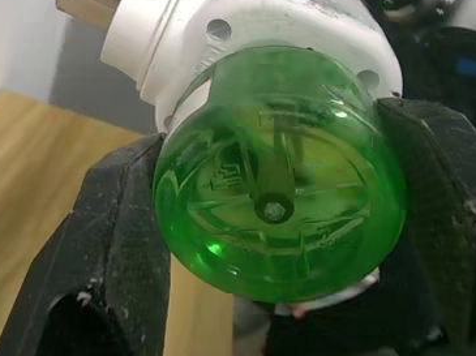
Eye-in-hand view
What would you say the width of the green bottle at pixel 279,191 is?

0.04m, roughly.

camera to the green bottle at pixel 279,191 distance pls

About 0.09m from the camera.

